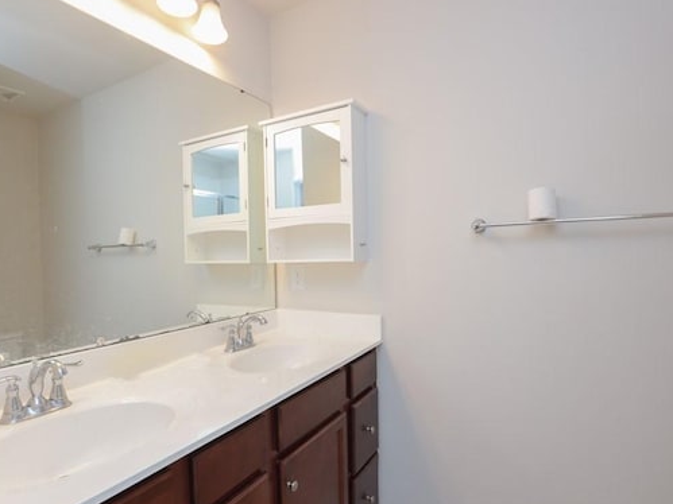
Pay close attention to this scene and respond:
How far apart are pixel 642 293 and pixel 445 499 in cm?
107

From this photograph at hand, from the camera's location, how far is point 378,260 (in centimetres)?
173

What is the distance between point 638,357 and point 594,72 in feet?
3.12

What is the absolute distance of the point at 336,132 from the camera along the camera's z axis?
1663 mm

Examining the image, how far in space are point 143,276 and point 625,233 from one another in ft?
5.39

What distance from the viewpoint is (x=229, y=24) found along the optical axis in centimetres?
174

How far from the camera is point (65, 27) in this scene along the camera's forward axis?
1152mm

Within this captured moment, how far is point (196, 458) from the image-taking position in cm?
80

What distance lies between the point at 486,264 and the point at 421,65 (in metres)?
0.85

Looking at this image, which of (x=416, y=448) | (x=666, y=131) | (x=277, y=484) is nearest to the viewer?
(x=277, y=484)

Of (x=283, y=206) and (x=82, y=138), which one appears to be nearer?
(x=82, y=138)

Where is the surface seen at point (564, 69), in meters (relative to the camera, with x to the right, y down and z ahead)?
(0.77, -0.62, 1.42)

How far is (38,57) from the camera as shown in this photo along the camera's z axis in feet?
3.58

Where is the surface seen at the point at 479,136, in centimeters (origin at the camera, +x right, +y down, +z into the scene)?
(54, -43, 154)

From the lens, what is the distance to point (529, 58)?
4.83 feet

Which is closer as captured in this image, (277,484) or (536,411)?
(277,484)

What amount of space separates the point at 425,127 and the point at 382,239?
0.49 metres

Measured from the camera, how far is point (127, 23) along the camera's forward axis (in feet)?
4.31

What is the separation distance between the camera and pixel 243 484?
94 centimetres

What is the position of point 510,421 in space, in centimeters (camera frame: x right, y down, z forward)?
(65, 64, 150)

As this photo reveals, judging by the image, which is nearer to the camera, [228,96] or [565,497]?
[565,497]

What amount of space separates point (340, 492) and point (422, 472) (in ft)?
1.48

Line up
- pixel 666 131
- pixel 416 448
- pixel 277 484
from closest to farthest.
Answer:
pixel 277 484, pixel 666 131, pixel 416 448
